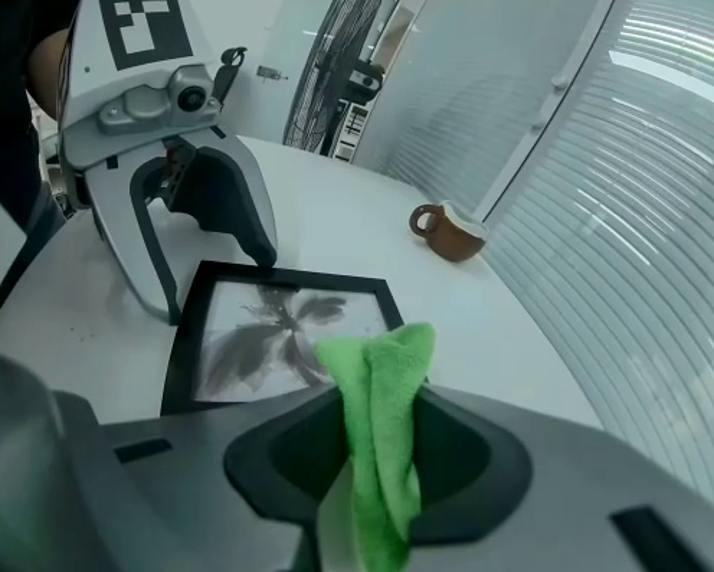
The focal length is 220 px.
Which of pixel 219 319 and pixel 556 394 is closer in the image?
pixel 219 319

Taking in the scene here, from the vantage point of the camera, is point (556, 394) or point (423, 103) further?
point (423, 103)

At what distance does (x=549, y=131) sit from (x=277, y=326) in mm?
525

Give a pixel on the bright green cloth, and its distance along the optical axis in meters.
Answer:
(382, 421), 0.081 meters

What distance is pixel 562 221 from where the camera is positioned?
0.887ft

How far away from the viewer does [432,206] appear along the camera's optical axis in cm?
28.8

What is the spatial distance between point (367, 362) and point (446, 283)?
20.5 centimetres

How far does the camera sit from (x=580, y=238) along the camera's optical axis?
9.45 inches

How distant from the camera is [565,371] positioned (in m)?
0.23

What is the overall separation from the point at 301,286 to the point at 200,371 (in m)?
0.09

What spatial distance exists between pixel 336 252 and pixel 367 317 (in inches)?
3.54

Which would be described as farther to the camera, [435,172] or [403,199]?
[435,172]

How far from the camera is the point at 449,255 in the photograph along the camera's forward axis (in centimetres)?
31.0

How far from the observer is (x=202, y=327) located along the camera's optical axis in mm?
115

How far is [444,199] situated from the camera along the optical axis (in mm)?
545

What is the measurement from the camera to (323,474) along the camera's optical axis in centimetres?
7.3

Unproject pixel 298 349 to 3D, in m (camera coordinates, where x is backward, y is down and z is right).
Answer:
(-0.131, 0.039, -0.036)

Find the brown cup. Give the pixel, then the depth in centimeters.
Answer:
[449, 231], 28.5 centimeters

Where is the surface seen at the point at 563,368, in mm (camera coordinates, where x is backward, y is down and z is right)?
(-233, 129, 305)
